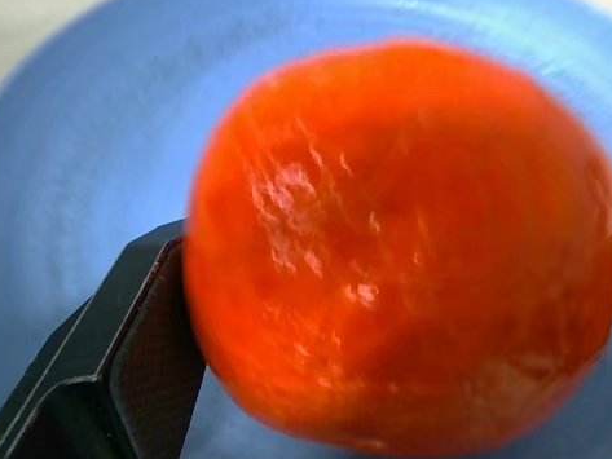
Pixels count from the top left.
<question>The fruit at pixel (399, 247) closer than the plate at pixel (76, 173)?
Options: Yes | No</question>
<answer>Yes</answer>
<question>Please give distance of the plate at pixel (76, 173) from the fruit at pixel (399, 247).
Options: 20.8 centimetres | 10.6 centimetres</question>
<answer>10.6 centimetres</answer>
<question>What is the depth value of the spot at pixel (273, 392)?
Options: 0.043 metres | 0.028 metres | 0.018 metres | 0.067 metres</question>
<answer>0.067 metres</answer>
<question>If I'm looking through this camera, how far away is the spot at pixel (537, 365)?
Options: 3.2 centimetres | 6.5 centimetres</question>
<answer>6.5 centimetres</answer>
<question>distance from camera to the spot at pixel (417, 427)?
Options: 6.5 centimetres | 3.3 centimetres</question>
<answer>6.5 centimetres</answer>
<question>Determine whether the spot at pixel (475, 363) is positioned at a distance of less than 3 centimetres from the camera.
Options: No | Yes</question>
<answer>No</answer>
